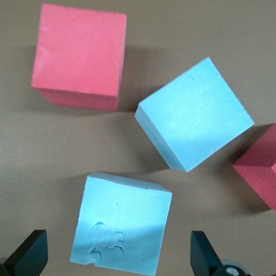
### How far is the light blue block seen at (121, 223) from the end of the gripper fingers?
17 mm

